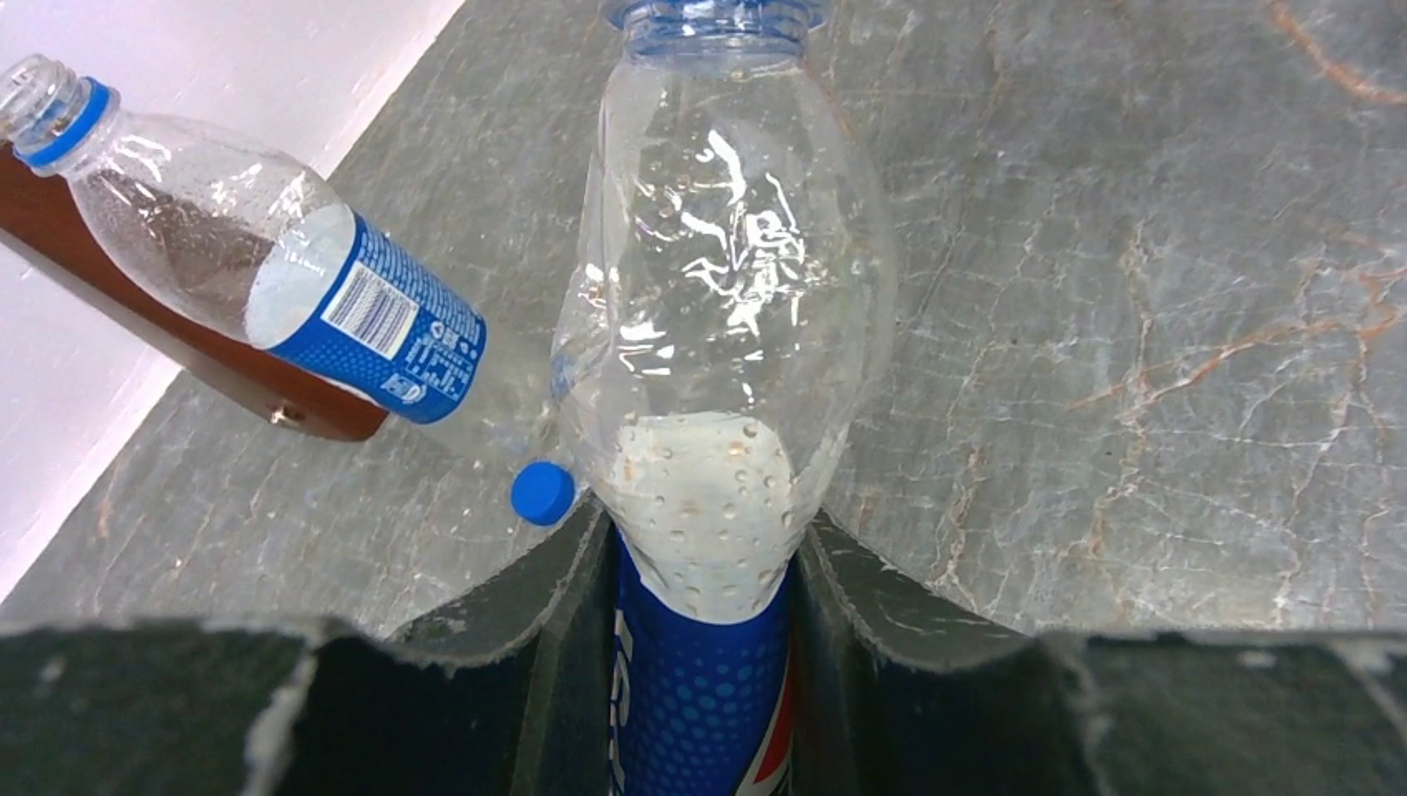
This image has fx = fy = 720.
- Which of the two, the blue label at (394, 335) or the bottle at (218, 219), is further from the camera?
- The blue label.
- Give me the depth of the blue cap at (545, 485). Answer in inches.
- That's 13.6 inches.
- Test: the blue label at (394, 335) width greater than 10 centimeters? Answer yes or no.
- no
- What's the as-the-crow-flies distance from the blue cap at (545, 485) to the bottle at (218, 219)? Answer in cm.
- ~17.2 centimeters
